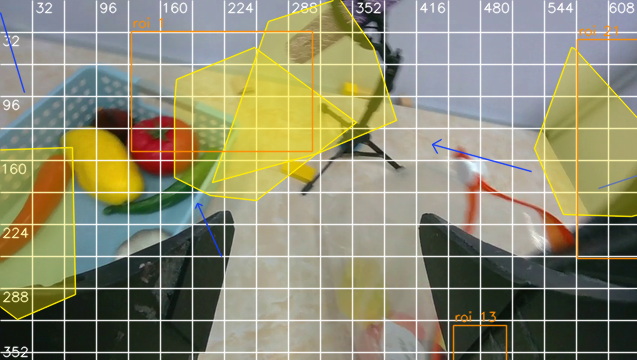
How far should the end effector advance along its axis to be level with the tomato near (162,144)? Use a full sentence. In the pointing direction, the distance still to close between the jaws and the tomato near (162,144) is 20.8 centimetres.
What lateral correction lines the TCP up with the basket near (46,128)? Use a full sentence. The lateral move that lines the hand up with the basket near (46,128) is 32.6 centimetres left.
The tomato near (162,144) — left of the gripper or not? Yes.
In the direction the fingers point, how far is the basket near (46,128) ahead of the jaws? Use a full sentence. The basket near (46,128) lies ahead of the gripper tips, along the gripper axis, by 20.7 centimetres.
